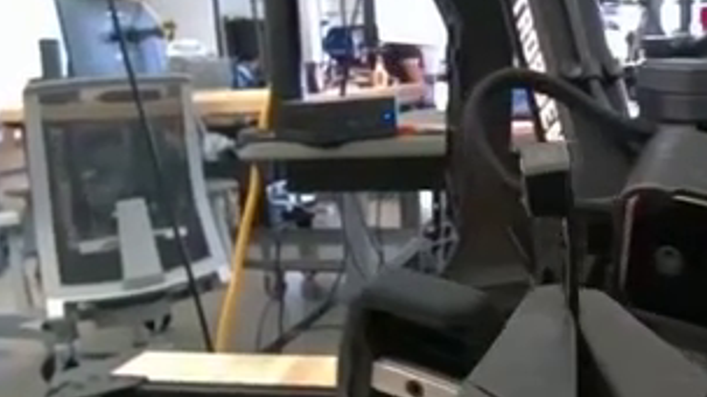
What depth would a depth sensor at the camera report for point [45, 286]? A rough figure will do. 236 cm
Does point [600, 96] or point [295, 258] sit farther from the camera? Point [295, 258]
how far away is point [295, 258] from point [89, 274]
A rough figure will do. 76 cm
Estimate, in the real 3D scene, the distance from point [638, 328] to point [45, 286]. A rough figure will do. 245 cm
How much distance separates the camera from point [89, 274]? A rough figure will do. 239 cm
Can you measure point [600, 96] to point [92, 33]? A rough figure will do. 340 cm
